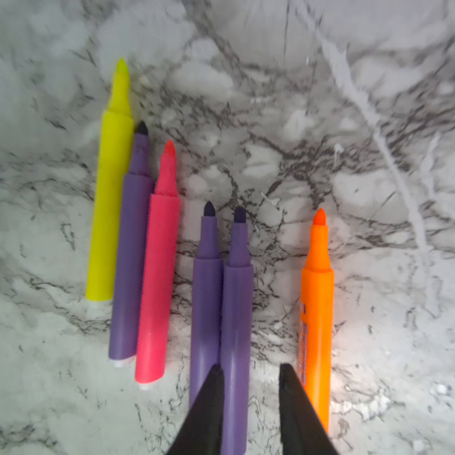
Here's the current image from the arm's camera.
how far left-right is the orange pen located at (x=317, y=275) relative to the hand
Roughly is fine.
Right 0.03 m.
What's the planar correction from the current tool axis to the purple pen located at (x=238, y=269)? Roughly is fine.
Left 0.00 m, up 0.02 m.
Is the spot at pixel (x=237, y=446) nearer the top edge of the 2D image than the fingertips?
No.
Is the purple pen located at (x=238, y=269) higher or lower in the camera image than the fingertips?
Higher.
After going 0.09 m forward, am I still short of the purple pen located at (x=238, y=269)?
No.
